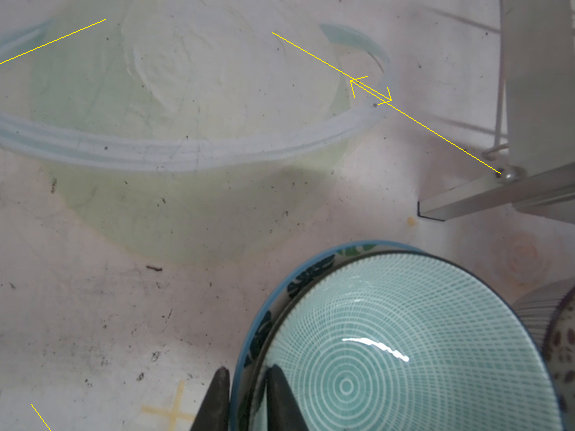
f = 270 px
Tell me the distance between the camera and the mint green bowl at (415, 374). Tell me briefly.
It's roughly 4.8 in from the lens.
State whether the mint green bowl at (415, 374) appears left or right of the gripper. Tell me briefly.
I'm going with right.
